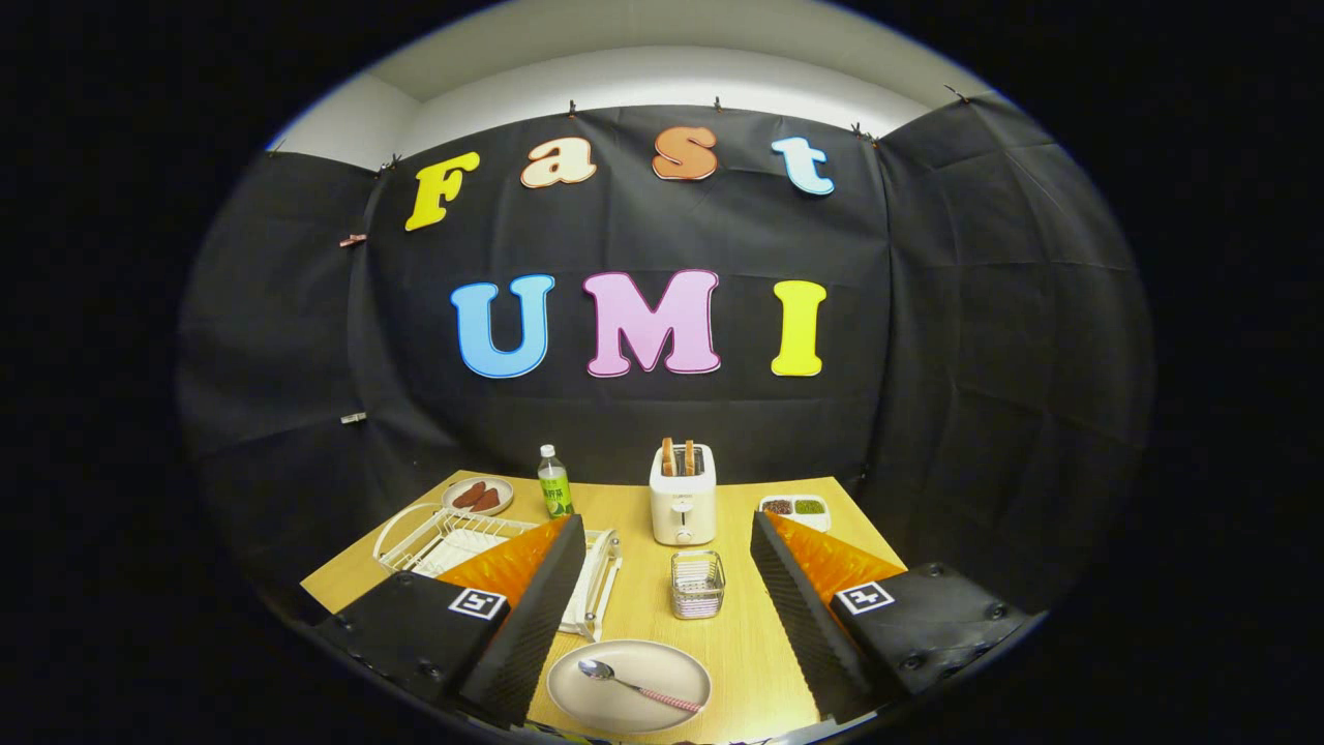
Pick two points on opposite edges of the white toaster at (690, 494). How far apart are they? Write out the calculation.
Physical span: about 10.9 cm
Edges: (652, 495), (715, 494)
Span in the image = sqrt((715 - 652)^2 + (495 - 494)^2) = 63 px
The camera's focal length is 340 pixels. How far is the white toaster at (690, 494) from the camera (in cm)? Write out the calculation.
Distance = focal length * physical span / span in the image = 340 * 10.9 / 63 = 58.8 cm
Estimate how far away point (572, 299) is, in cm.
82.5
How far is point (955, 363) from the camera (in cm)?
72.2
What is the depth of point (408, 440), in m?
0.842
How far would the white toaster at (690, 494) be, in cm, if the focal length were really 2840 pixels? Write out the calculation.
Distance = focal length * physical span / span in the image = 2840 * 10.9 / 63 = 491.4 cm
